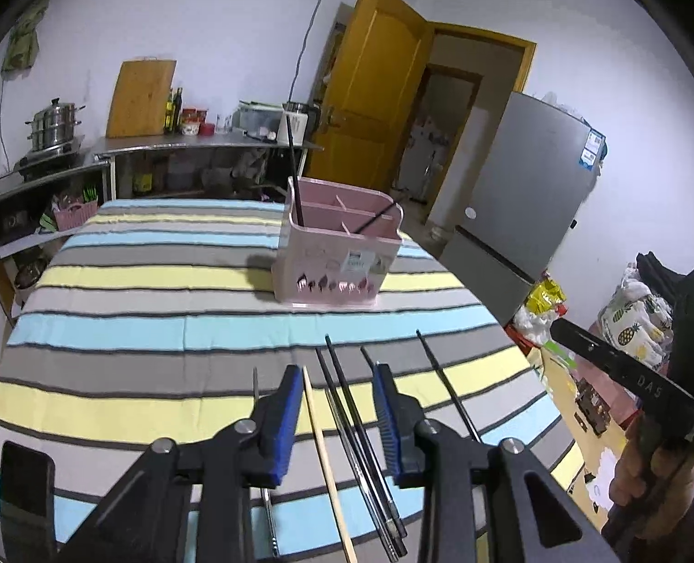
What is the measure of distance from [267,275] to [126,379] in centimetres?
23.8

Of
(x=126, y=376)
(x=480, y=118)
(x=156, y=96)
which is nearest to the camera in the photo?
(x=126, y=376)

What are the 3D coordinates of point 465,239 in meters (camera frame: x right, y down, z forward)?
(0.569, -0.209, 1.265)

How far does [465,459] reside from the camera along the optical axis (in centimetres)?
6.1

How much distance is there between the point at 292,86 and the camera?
1.517m

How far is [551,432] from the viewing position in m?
0.280

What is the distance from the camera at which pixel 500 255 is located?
1170 mm

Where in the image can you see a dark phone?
(23,484)

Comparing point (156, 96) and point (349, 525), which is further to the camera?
point (156, 96)

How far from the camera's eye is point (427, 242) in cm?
279.5

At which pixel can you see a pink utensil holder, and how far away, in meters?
(339,259), 0.339 meters

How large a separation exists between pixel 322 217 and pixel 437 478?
0.321 m

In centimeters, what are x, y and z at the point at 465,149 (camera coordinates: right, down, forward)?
(131.3, -147.1, 268.5)

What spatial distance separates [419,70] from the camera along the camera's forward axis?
1.649m

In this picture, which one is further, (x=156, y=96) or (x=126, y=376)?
(x=156, y=96)

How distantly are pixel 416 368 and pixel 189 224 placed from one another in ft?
1.450

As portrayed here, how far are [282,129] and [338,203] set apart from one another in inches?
46.95

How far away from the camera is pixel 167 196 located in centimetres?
125.5

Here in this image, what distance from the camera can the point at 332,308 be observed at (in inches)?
14.54
